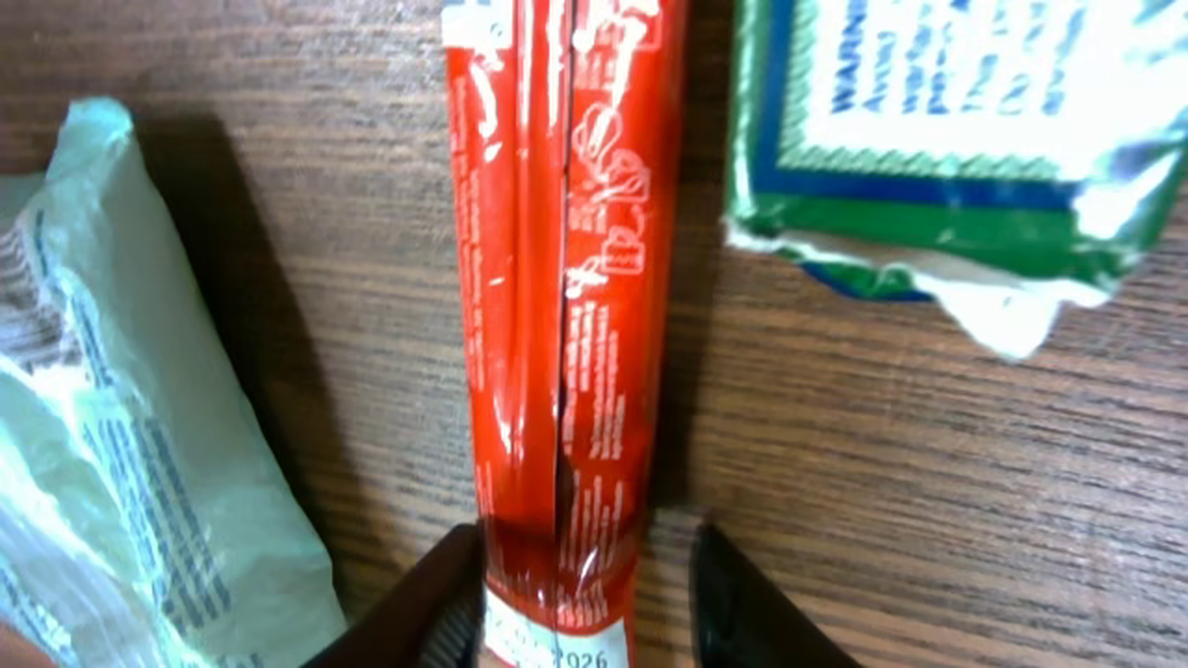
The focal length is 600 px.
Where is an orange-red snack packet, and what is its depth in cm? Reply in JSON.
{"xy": [567, 67], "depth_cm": 6.1}
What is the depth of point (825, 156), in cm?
3.8
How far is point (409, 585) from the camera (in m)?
0.07
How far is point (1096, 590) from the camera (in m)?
0.08
